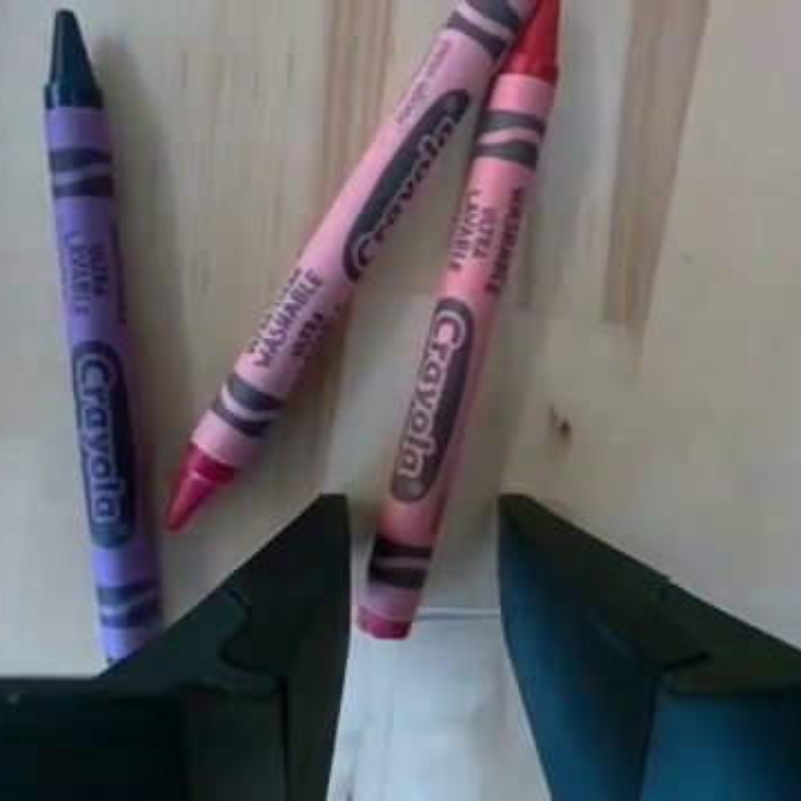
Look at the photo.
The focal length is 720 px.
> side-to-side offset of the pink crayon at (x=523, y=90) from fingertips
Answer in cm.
right 1.1 cm
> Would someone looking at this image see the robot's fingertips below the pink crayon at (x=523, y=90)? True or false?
true
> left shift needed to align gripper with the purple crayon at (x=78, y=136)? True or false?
true
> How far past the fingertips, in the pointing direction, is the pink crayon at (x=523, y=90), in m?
around 0.006 m
